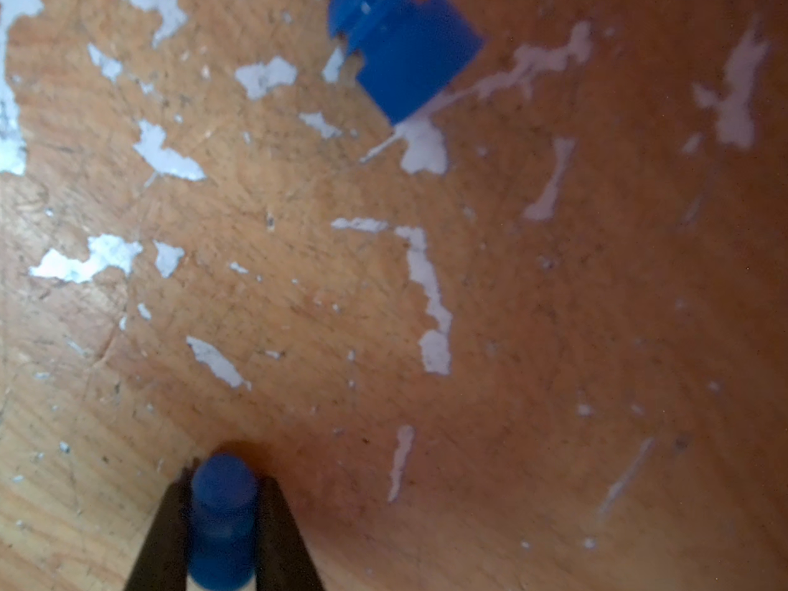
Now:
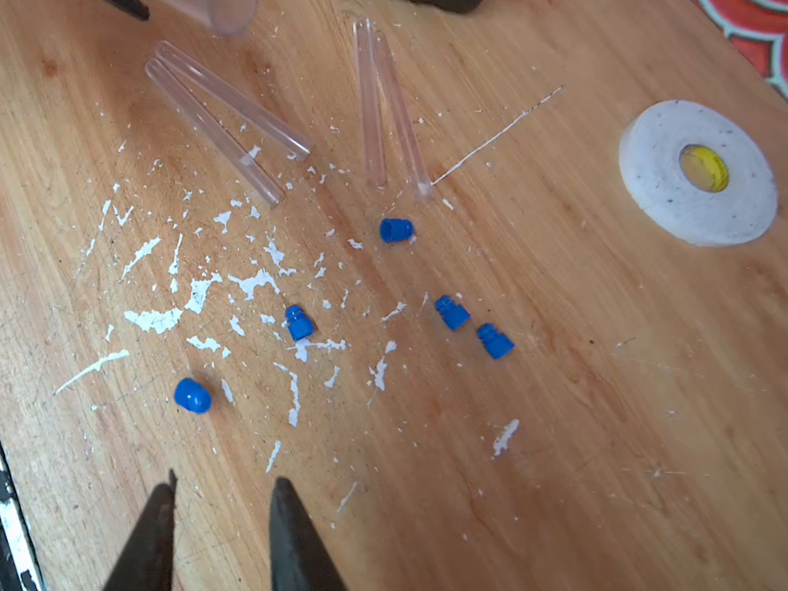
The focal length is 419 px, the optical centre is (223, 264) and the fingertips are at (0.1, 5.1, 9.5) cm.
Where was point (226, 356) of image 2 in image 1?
[173, 268]
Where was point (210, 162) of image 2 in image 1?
out of view
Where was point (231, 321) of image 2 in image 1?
[141, 144]
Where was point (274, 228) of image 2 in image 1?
out of view
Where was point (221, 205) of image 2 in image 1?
out of view
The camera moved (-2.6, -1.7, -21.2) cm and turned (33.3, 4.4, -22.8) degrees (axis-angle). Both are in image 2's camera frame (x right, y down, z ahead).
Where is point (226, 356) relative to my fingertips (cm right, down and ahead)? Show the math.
Match in image 1: (173, 268)
Lens distortion: small
Corrected for the turn = (173, 268) rotated by (-33.3, -4.4, 22.8) degrees = (75, 505)
Parallax in x = 75 − 226 = -151 px
Pixels from centre = 75 − 223 = -148 px
Depth = (focal length × move right − pixels from centre × move ahead) ÷ parallax = (419 × (-2.6) − (-148) × (-21.2)) ÷ (-151) = (-1089.4 − 3137.6) ÷ (-151) = -4227 ÷ (-151) = 28.0 cm
Right of the camera ≈ 0.2 cm
Down from the camera ≈ 5.7 cm
From the fingertips = (right, down, depth) − fingertips = (0.2, 5.7, 28.0) − (0.1, 5.1, 9.5) = (0.1, 0.6, 18.5) cm
Between the fingers? no
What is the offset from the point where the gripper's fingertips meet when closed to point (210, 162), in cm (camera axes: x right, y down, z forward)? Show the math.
Match in image 1: out of view, so can't triangulate
Estimated depth ≈ 32.2 cm
Right of the camera ≈ -1.1 cm
Down from the camera ≈ -7.3 cm
From the fingertips = (right, down, depth) − fingertips = (-1.1, -7.3, 32.2) − (0.1, 5.1, 9.5) = (-1.2, -12.4, 22.7) cm
Between the fingers? no
